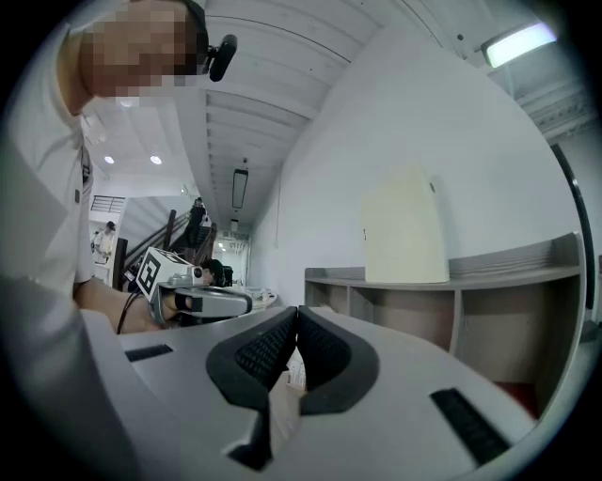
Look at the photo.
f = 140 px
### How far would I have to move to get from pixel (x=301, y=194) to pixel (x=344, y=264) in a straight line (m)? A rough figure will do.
Going straight from pixel (x=301, y=194) to pixel (x=344, y=264) covers 0.83 m.

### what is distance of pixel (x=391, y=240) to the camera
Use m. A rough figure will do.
The estimated depth of pixel (x=391, y=240) from the camera is 0.37 m.

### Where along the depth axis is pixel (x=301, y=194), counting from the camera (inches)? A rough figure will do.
Looking through the camera, pixel (x=301, y=194) is about 50 in away.

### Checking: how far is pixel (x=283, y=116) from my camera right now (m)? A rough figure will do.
The range from the camera to pixel (x=283, y=116) is 1.36 m.

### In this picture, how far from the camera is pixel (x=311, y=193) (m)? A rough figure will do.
The range from the camera to pixel (x=311, y=193) is 1.09 m.

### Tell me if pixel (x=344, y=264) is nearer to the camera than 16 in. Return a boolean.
false

